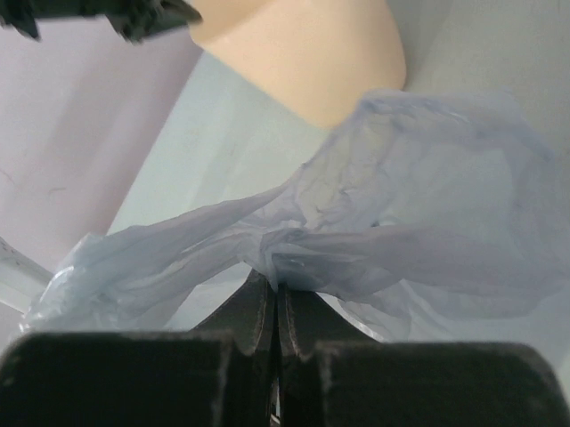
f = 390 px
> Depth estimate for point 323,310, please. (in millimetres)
That's 88 millimetres.
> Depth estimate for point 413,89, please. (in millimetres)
That's 591 millimetres.
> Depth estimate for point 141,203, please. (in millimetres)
That's 835 millimetres.
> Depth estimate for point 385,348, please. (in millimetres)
That's 33 millimetres.
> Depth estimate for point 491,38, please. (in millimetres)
That's 555 millimetres.
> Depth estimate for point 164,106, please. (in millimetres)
That's 943 millimetres.
